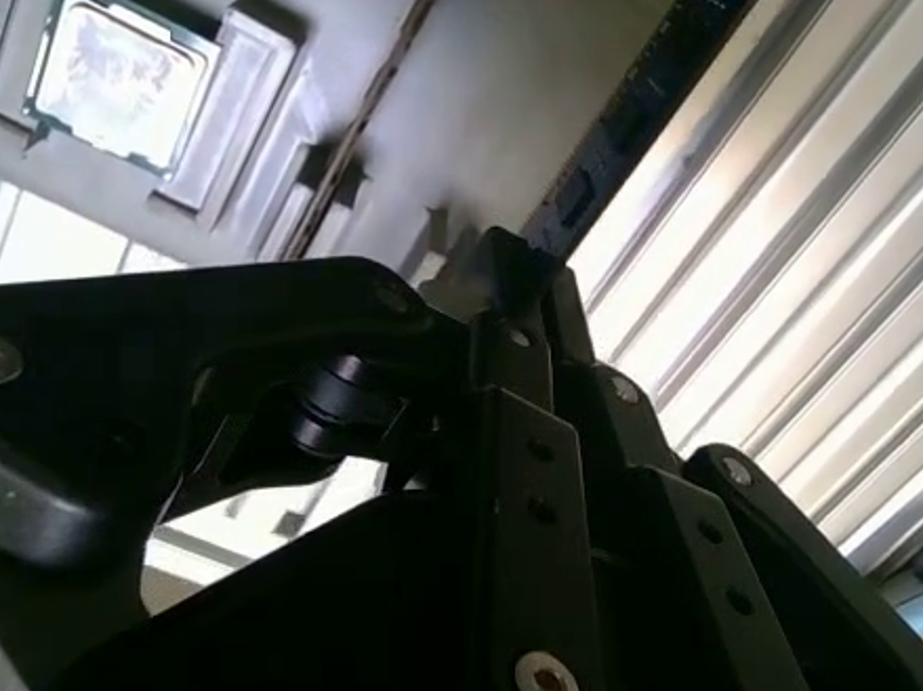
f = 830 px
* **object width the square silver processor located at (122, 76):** 37 millimeters
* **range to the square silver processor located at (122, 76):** 191 millimeters
